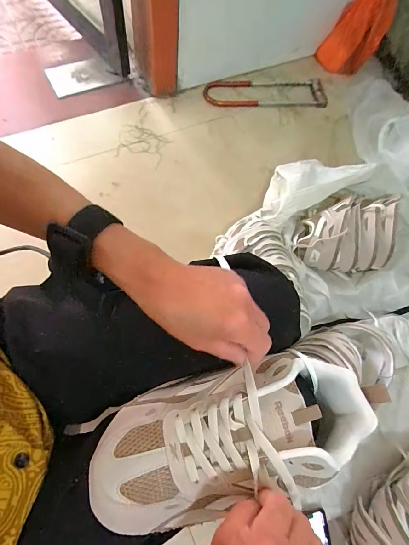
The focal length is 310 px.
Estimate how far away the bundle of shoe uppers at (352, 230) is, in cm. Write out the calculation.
Edges: (291, 236), (396, 236)
Actual size ≈ 24.5 cm
Size in pixels = 396 - 291 = 105 px
Depth = focal length × actual size / size in pixels = 310 × 24.5 / 105 = 72.3 cm
